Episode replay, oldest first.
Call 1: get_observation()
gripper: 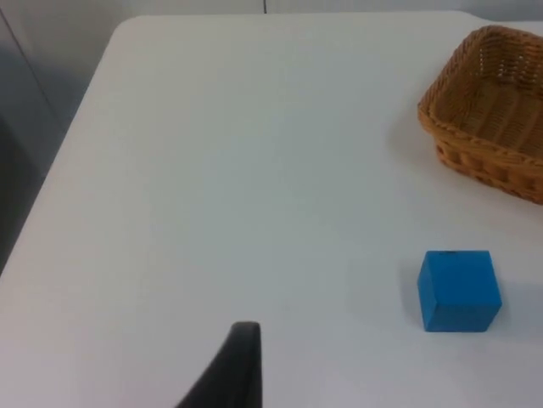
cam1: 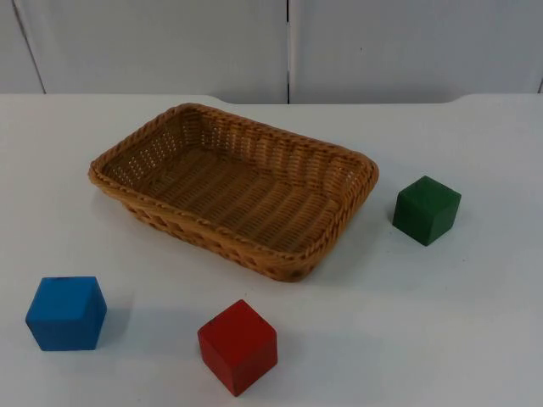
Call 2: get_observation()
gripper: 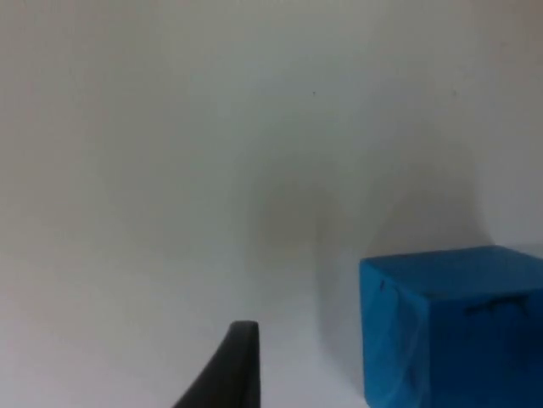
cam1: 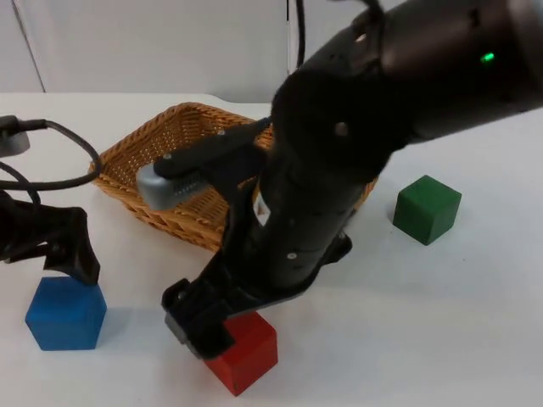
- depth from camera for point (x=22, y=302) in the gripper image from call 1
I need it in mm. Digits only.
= 471
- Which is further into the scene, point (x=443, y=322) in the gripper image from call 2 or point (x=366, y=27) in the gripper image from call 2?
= point (x=366, y=27) in the gripper image from call 2
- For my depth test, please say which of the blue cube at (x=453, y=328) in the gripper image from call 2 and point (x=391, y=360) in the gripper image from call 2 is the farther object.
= point (x=391, y=360) in the gripper image from call 2
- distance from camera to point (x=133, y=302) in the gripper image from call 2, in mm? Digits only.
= 163
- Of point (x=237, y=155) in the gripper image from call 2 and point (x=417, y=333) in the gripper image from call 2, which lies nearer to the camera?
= point (x=417, y=333) in the gripper image from call 2
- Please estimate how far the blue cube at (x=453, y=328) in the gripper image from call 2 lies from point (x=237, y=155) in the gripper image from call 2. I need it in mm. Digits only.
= 81
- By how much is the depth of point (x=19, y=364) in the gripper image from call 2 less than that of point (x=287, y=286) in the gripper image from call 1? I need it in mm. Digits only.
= 308
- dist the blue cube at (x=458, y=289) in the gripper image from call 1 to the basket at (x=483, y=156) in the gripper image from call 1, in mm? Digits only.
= 138
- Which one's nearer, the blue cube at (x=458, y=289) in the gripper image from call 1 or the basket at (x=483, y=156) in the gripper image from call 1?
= blue cube
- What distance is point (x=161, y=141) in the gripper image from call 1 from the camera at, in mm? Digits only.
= 593
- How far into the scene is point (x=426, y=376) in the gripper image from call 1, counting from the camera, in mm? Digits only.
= 412
